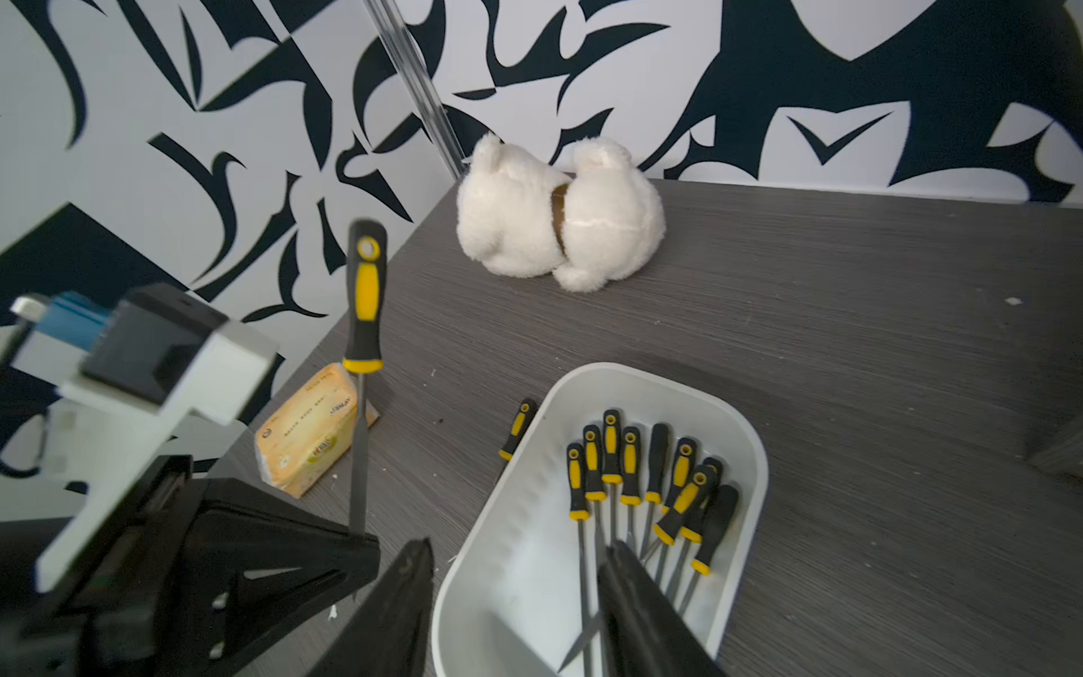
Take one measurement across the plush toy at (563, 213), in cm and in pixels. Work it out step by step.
Physical size ≈ 22.3 cm
Edge pixels: (458, 210), (663, 217)
Size in pixels = sqrt((663 - 458)^2 + (217 - 210)^2) = 205 px
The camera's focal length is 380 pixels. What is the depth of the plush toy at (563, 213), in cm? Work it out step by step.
Distance = focal length * physical size / size in pixels = 380 * 22.3 / 205 = 41.3 cm
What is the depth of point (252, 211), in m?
0.55
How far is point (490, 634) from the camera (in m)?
0.29
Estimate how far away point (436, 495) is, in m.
0.40
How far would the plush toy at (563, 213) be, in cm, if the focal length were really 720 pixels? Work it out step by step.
Distance = focal length * physical size / size in pixels = 720 * 22.3 / 205 = 78.3 cm
